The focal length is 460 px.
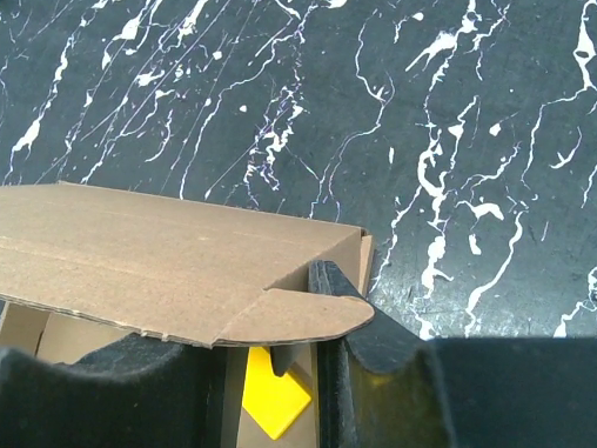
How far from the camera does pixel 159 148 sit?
31.1cm

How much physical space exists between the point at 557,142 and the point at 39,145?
1.128 feet

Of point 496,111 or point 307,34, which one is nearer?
point 496,111

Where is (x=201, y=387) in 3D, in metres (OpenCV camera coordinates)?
(-0.016, 0.027, 0.077)

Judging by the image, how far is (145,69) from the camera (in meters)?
0.331

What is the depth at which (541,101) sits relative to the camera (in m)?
0.257

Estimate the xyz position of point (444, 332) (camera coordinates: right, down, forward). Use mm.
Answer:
(76, 56, 239)

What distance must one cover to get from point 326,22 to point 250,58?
0.182 ft

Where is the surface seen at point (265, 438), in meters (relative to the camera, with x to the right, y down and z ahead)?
(-0.018, 0.114, 0.247)

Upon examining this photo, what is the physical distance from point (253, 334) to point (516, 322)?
7.54 inches

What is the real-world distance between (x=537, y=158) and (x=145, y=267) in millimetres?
221

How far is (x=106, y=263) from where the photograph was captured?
0.377 ft

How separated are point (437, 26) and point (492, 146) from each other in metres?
0.087

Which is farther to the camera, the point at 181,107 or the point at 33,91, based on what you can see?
the point at 33,91

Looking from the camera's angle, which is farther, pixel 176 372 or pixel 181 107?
pixel 181 107

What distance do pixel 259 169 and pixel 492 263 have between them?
14.6cm

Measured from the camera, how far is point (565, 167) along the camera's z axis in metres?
0.245

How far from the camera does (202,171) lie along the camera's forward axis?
0.298m

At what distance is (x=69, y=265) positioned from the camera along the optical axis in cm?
11.2

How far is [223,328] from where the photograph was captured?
0.086 metres

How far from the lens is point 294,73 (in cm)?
30.0

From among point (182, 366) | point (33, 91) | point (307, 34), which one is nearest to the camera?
point (182, 366)

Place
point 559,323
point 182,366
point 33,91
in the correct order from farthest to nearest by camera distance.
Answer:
point 33,91 > point 559,323 > point 182,366
